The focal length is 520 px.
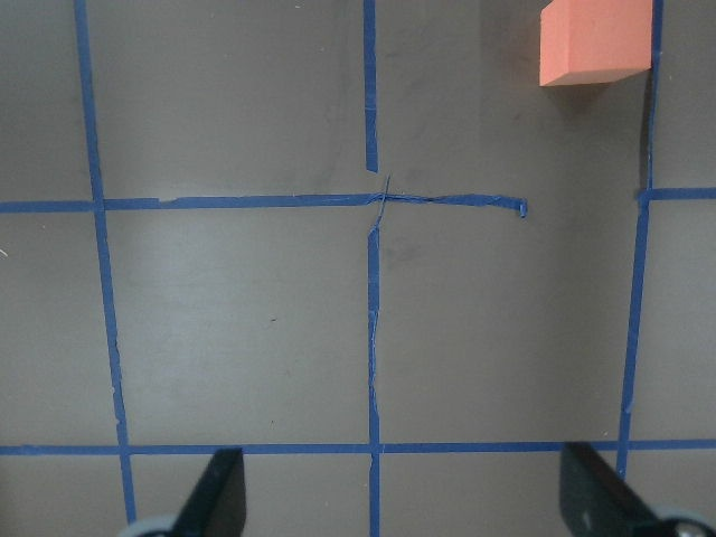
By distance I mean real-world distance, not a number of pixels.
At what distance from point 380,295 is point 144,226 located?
0.724 feet

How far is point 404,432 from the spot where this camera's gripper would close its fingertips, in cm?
35.3

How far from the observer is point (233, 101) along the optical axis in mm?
443

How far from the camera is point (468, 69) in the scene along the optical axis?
1.430 feet

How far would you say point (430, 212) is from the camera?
1.505ft

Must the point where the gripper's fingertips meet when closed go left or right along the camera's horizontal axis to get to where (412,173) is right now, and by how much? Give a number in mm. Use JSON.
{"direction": "right", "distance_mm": 34}

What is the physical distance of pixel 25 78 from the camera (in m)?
0.442

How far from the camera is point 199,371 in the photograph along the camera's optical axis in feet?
1.608

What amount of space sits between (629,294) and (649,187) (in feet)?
0.317

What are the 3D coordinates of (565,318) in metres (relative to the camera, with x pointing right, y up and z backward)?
(0.189, -0.044, -0.475)

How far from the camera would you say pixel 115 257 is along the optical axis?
47.1 centimetres

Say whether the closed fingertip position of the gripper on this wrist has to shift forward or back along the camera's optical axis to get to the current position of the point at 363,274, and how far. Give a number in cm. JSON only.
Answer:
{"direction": "forward", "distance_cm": 31.0}

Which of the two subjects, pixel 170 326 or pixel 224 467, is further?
pixel 170 326

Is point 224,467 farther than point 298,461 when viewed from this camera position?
No

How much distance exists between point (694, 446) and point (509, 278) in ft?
0.819

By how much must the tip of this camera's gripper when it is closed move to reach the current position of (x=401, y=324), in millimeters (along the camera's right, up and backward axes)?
(26, 7, -318)

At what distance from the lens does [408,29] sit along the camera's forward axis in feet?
1.411

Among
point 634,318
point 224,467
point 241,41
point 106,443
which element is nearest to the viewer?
point 224,467

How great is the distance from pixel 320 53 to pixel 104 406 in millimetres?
384

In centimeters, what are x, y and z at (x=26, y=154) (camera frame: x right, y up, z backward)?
(-29.3, 10.2, -45.4)

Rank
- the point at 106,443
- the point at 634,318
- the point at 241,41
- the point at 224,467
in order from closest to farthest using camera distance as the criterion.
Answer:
the point at 224,467 < the point at 241,41 < the point at 634,318 < the point at 106,443

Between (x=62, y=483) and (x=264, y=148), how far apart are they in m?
0.389

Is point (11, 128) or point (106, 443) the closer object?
point (11, 128)

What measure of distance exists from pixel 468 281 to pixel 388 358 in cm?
10.3

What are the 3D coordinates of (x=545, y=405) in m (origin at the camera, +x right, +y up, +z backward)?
(0.176, -0.128, -0.492)

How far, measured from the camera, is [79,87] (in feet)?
1.453

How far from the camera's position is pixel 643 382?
0.485 m
